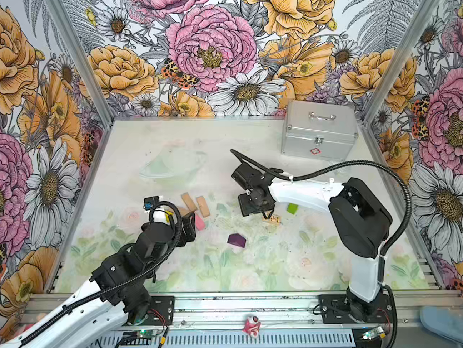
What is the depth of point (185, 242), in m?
0.70
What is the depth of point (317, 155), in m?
1.11
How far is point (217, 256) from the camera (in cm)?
85.1
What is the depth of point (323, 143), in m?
1.01
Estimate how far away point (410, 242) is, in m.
0.89
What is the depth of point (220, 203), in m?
0.96
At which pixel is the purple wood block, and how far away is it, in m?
(237, 239), 0.883 m
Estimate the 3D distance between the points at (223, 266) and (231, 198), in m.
0.23
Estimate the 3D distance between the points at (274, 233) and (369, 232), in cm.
43.2
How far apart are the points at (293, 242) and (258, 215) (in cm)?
13.9
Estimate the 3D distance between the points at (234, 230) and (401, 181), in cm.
54.9
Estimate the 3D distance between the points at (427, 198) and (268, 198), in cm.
60.6
